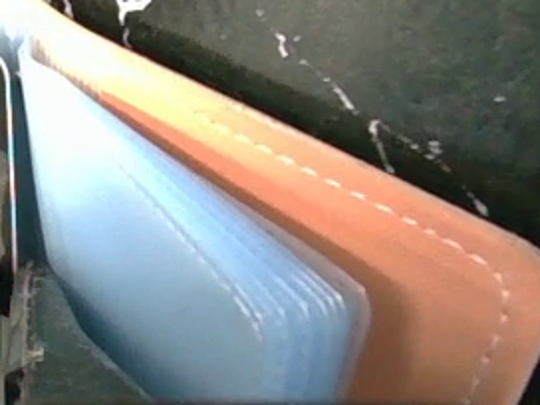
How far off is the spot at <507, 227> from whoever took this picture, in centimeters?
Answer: Looks like 9.1 centimeters.
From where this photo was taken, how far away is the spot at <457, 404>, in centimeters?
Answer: It's 9.7 centimeters away.
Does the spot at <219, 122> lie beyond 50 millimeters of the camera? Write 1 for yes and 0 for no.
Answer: 1
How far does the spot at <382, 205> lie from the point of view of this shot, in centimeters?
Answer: 9.5 centimeters, roughly.
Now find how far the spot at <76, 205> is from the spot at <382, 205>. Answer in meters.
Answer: Around 0.048 meters.
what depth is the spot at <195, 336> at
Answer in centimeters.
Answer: It's about 11.1 centimeters away.
